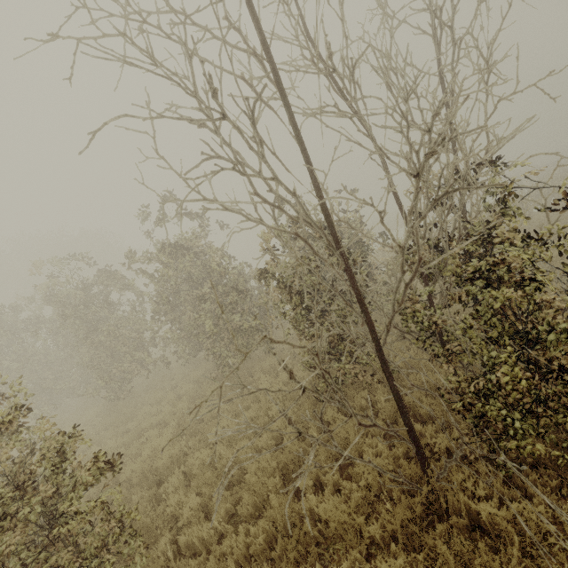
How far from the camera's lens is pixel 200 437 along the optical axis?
7918mm

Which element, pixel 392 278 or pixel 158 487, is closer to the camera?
pixel 158 487

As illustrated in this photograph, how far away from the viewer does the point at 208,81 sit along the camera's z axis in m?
2.76

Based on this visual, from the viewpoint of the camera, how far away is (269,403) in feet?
25.2

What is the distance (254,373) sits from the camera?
10.5m

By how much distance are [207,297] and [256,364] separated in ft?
10.7

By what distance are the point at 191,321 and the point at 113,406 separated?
6.04m

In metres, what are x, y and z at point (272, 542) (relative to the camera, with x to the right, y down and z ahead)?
(-0.18, 4.15, 4.55)

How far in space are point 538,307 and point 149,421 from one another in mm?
10539

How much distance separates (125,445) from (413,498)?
886cm

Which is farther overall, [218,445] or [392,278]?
[392,278]

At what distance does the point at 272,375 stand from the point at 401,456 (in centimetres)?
534

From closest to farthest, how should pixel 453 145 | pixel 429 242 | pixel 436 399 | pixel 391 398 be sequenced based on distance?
pixel 429 242, pixel 453 145, pixel 436 399, pixel 391 398

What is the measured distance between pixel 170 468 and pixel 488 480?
716 cm

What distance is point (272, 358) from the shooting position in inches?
410

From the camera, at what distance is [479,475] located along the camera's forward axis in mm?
4355

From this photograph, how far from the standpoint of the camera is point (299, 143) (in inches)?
142

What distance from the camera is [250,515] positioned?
508 cm

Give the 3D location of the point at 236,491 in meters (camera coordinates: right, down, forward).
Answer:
(-0.98, 4.30, 5.89)

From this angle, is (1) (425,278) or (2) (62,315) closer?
(1) (425,278)

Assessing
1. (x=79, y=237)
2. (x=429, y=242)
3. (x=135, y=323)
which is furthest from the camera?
(x=79, y=237)

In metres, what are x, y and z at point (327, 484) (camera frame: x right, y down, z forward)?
(0.76, 3.47, 4.93)
